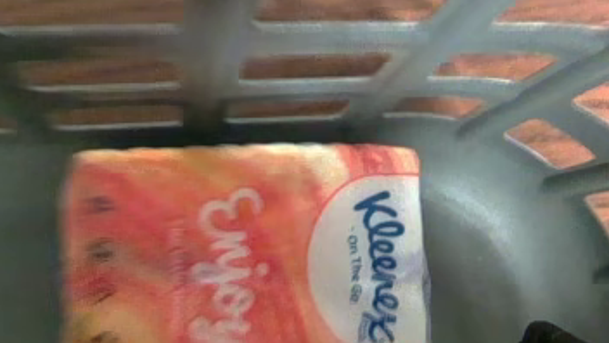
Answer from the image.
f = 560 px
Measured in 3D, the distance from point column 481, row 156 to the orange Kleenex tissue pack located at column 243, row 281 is 7.0 centimetres.
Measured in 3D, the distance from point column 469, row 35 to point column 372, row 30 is 1.6 centimetres.
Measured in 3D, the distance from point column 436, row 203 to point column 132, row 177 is 7.6 centimetres.
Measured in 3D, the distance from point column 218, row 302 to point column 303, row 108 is 4.5 centimetres.
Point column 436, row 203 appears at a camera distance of 14.4 centimetres.
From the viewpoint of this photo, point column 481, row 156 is 14.5 centimetres away.
